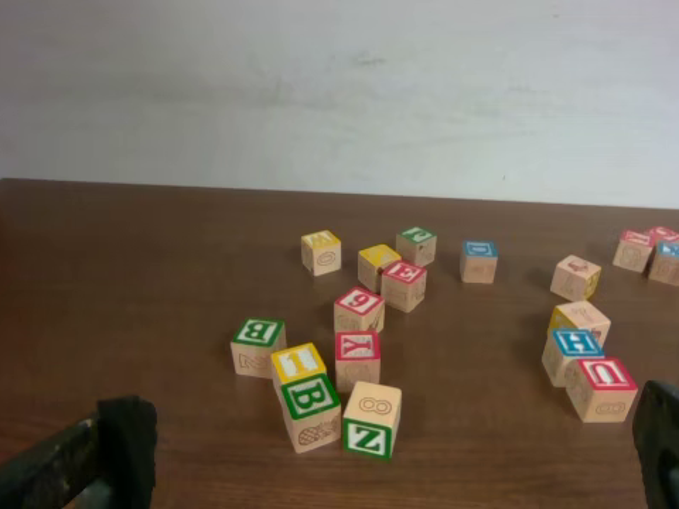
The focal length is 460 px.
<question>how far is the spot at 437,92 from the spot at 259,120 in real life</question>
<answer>226mm.</answer>
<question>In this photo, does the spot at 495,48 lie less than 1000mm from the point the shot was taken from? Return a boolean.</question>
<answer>True</answer>
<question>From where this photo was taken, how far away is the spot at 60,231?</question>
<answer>539mm.</answer>
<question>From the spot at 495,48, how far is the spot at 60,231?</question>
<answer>534mm.</answer>
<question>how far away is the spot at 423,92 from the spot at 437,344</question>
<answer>328mm.</answer>
